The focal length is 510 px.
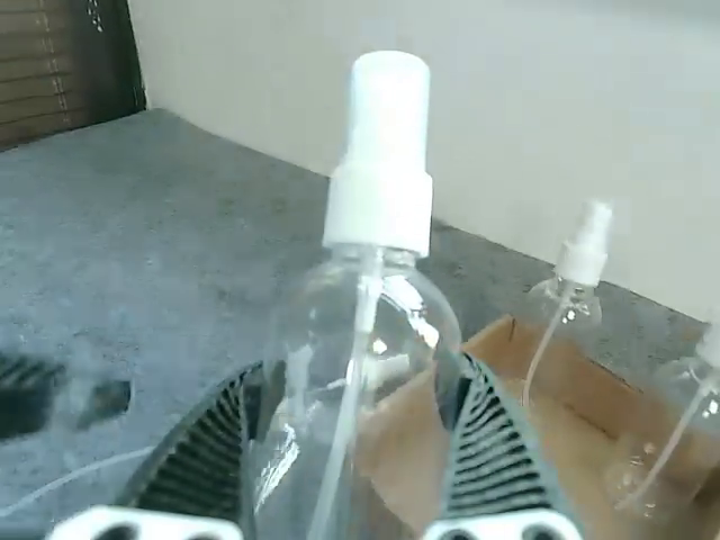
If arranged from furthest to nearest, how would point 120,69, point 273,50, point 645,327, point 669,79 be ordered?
point 120,69 → point 273,50 → point 645,327 → point 669,79

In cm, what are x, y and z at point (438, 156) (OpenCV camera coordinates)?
(6.0, -10.5, 46.6)

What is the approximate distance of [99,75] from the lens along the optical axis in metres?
0.650

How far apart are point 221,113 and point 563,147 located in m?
0.404

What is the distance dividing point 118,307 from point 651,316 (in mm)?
405

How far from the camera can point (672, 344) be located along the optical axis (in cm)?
37.4

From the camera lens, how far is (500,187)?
444mm

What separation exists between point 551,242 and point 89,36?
1.950ft

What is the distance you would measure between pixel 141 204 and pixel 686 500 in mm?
484

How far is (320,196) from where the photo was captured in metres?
0.520

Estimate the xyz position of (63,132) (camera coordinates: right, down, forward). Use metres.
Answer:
(-0.389, -0.174, 0.640)

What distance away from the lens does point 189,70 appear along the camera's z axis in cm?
61.0

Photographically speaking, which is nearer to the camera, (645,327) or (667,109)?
(667,109)

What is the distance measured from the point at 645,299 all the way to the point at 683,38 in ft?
0.639

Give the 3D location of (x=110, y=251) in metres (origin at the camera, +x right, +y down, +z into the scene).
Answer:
(-0.221, -0.016, 0.429)

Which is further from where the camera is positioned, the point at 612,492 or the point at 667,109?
the point at 667,109

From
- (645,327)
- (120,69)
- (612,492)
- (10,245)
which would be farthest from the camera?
(120,69)

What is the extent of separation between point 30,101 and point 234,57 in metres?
0.257

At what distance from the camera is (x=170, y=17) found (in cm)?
59.0

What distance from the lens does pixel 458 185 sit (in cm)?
46.6

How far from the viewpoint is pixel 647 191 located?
379 mm

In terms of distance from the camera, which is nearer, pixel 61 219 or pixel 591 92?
pixel 591 92

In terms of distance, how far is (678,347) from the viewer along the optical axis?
372 millimetres
